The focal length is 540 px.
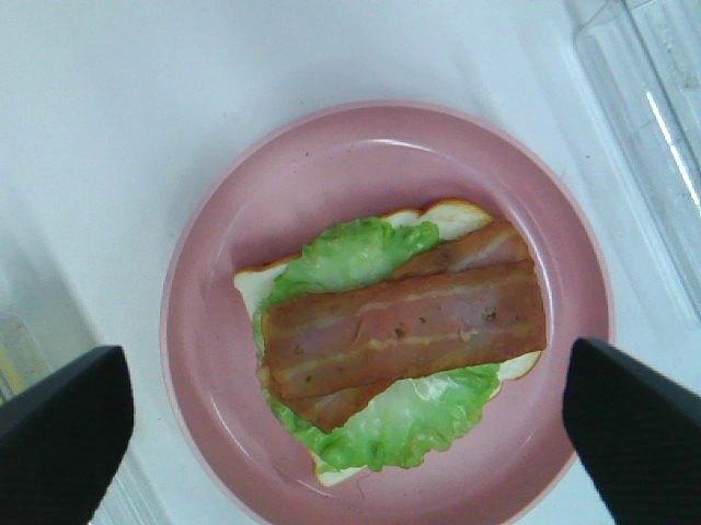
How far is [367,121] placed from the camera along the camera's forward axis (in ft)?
0.841

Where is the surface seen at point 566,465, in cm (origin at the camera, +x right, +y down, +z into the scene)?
(10.2, 10.6, 25.4)

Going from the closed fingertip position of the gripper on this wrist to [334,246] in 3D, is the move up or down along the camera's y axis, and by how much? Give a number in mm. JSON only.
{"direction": "up", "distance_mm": 28}

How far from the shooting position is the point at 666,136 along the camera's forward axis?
0.292 m

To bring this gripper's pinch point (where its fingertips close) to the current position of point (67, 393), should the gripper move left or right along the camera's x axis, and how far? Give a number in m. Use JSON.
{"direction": "left", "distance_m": 0.049}

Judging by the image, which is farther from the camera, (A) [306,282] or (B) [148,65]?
(B) [148,65]

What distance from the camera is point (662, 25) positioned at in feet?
0.959

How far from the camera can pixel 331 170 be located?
0.268 meters

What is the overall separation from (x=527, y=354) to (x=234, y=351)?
14.0 cm

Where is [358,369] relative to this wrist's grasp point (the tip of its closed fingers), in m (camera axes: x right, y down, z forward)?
(0.005, 0.027, 0.119)

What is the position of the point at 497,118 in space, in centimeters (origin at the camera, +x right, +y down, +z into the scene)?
(7.8, -6.3, 28.4)

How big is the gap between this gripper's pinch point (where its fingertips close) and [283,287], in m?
0.126

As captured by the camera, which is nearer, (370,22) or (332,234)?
(332,234)

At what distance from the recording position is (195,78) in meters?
0.269

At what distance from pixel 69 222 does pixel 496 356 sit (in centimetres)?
21.1

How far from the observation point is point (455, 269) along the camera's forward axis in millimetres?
246

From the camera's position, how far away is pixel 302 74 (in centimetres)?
27.4

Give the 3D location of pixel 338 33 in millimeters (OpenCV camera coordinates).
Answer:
(-5, -104, 275)

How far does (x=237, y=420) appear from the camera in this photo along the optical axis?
26.2 centimetres

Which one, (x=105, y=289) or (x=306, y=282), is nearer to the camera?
(x=306, y=282)

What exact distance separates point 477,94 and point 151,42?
0.542 feet

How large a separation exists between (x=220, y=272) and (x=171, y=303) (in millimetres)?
29

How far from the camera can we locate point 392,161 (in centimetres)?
26.9

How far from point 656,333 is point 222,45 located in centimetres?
27.2

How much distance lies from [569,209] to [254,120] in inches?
6.20
